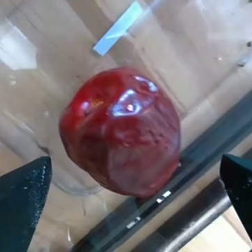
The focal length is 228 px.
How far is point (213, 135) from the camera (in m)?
0.209
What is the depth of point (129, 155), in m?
0.121
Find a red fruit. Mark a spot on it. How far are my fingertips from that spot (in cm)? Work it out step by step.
Where the fingertips would meet: at (137, 165), depth ≈ 10.9 cm
Red fruit: at (120, 131), depth ≈ 11.7 cm
Forward = object depth - fingertip depth = 11.7 - 10.9 = 0.8 cm
Right of the fingertips ≈ -0.8 cm
Down from the fingertips ≈ -1.6 cm
Total distance = √(forward² + right² + down²) = √(0.8² + (-0.8)² + (-1.6)²) = 2.0 cm
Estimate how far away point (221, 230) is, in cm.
24.5
